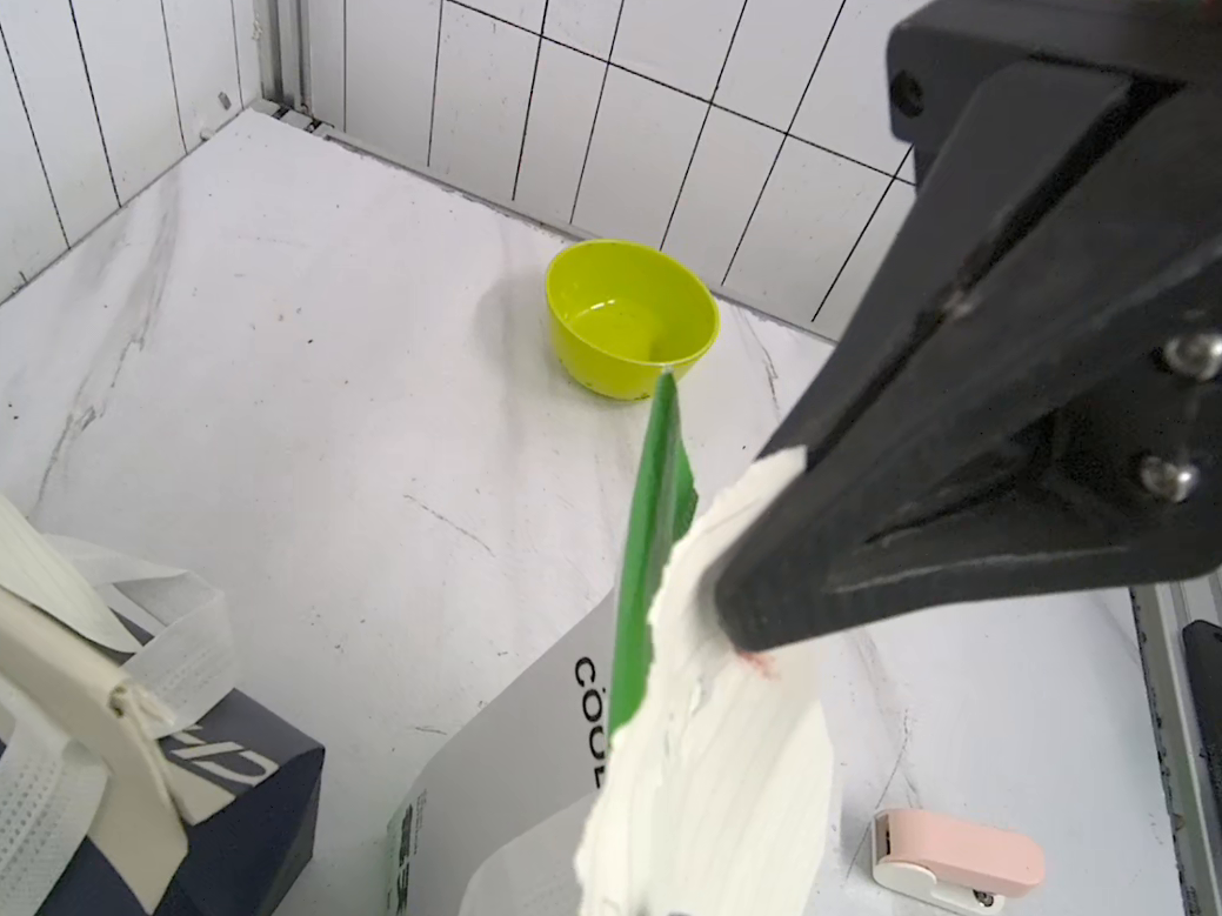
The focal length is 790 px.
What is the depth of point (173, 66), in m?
0.553
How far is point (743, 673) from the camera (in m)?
0.123
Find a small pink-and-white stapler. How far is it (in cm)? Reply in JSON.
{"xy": [963, 867], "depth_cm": 34.7}
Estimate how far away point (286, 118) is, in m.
0.663
